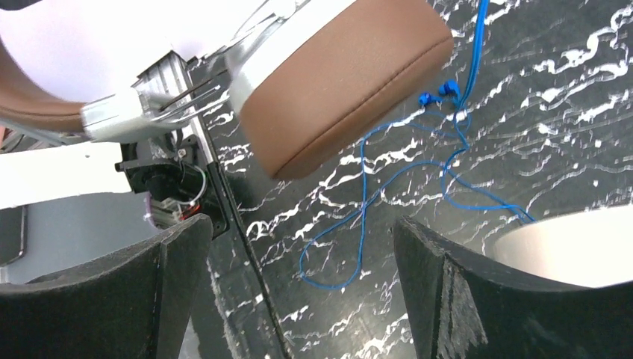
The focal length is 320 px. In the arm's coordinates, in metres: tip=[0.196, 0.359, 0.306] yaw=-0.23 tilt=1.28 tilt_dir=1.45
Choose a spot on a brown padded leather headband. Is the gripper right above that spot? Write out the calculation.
Brown padded leather headband: at (31, 108)
Going straight down, the gripper lands at: (386, 279)
Error right in the picture ≈ -0.089 m
Error up in the picture ≈ 0.038 m
Picture right, in the arm's axes = (cos(yaw), sin(yaw)) = (cos(-0.23), sin(-0.23)) = (0.974, -0.228)
Picture up, in the arm's axes = (-sin(yaw), cos(yaw)) = (0.228, 0.974)
Move = error right × picture right + error up × picture up = -0.089 × (0.974, -0.228) + 0.038 × (0.228, 0.974) = (-0.078, 0.057) m
Goal = tip + move = (0.196, 0.359) + (-0.078, 0.057) = (0.118, 0.416) m
Length of the move = √((-0.078)² + 0.057²) = 0.097 m
Lined up (within 0.02 m)? 0.097 ≥ 0.02, so no
